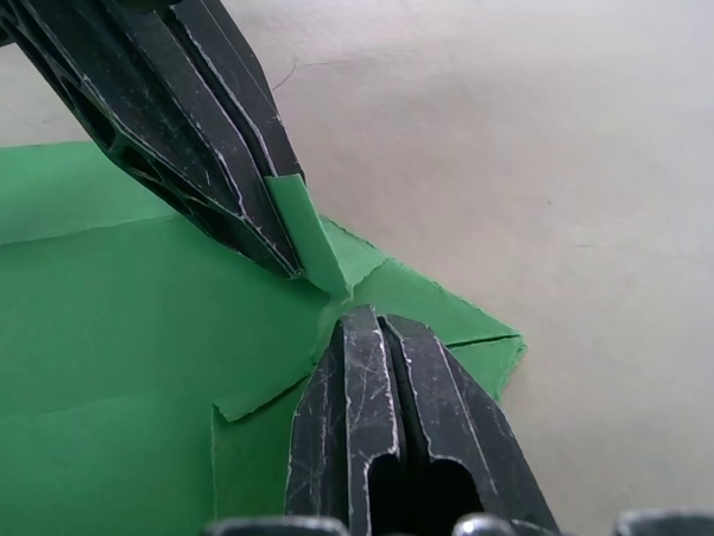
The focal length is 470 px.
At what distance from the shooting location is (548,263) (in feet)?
0.416

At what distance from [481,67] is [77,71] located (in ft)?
0.454

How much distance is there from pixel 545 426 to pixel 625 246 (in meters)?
0.062

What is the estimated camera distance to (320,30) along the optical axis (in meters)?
0.167

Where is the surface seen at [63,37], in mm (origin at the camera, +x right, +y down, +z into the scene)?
(-46, -36, 72)

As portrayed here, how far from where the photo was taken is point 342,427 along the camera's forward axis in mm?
61

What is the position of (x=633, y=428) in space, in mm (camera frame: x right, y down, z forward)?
(62, 36, 104)

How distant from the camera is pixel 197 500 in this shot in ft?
0.273

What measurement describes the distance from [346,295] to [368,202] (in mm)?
35

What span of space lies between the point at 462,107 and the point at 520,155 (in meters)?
0.025

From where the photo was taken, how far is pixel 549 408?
104mm

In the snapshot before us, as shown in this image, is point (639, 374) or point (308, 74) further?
point (308, 74)

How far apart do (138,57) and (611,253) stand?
12.5 cm

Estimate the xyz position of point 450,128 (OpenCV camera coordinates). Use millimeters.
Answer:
(30, -44, 149)

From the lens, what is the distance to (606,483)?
97 mm

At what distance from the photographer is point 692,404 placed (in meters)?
0.110

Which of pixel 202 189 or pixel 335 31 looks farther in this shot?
pixel 335 31

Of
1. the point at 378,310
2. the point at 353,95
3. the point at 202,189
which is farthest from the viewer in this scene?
the point at 353,95

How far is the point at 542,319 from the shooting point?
0.117 m

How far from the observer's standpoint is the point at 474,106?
0.514ft

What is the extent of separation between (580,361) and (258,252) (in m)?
0.080

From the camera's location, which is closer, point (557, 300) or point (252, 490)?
point (252, 490)

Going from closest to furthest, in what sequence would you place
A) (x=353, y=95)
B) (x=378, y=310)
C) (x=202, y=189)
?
(x=202, y=189) < (x=378, y=310) < (x=353, y=95)
